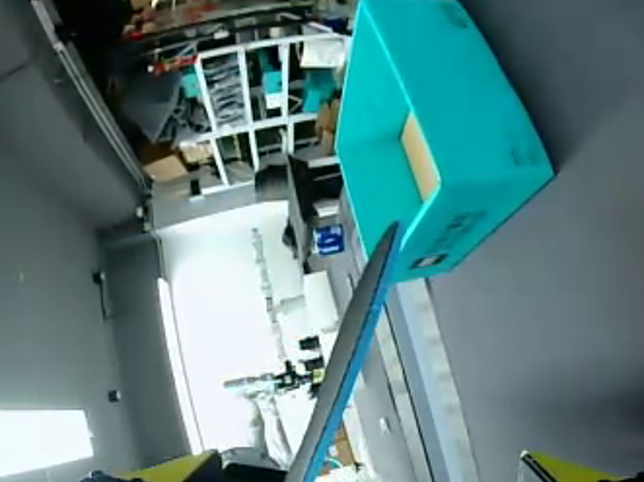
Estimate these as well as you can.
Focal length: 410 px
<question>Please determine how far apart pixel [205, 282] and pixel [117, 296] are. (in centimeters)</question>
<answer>118.0 cm</answer>
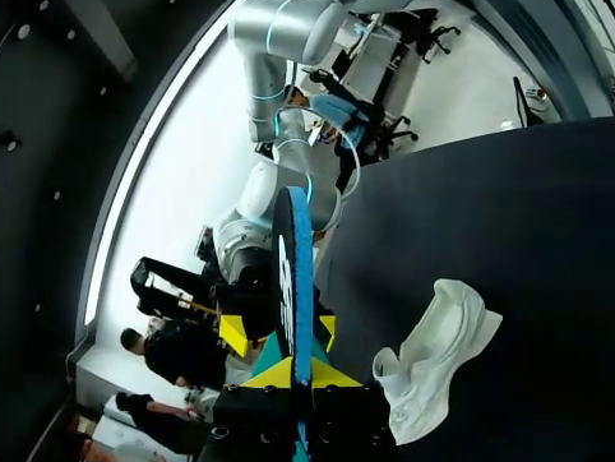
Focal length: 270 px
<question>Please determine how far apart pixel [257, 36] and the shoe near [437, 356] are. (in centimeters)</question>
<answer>55.9 cm</answer>
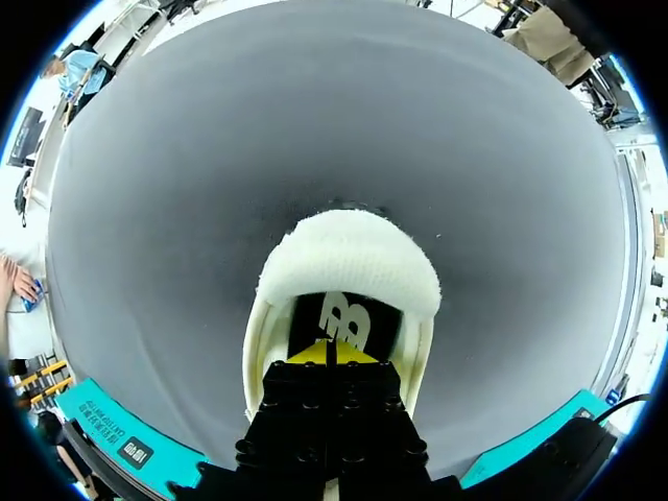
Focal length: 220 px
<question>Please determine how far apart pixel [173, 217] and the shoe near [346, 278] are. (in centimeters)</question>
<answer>17.8 cm</answer>
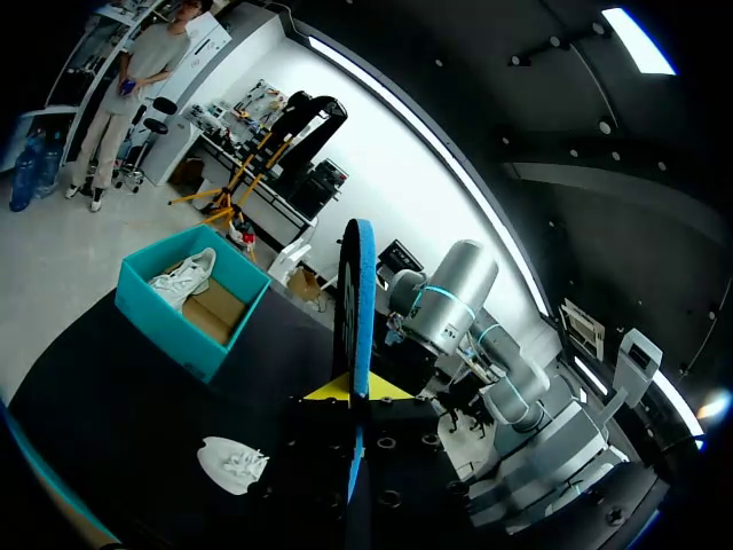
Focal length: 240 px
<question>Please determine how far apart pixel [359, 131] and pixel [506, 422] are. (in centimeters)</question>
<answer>316.8 cm</answer>
